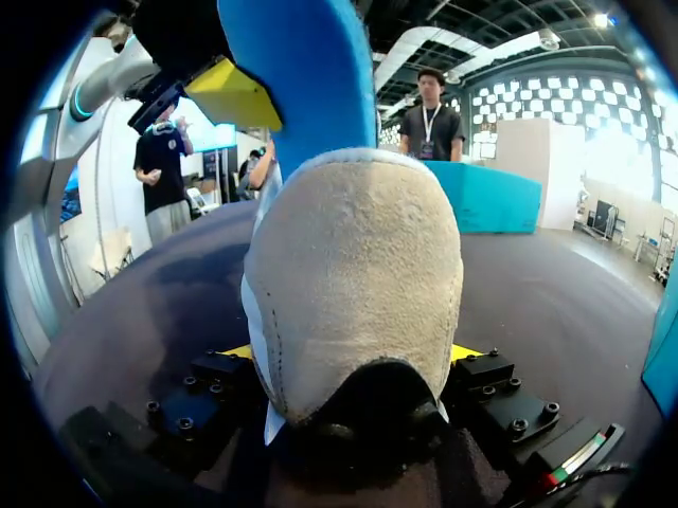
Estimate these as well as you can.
In this image, pixel <460, 184> is behind the shoe seen at <356, 275> by roughly 12.4 inches.
The scene depth at pixel <378, 355> is 2.1 inches.
Pixel <336, 365> is at a depth of 2.1 inches.
Of pixel <206, 206> and pixel <231, 162>, the one with the larger depth is pixel <231, 162>.
The distance separating pixel <206, 206> and the shoe seen at <356, 275> is roughly 151.8 inches.
A straight line from pixel <378, 355> to pixel <336, 365> would be 0.4 inches long.
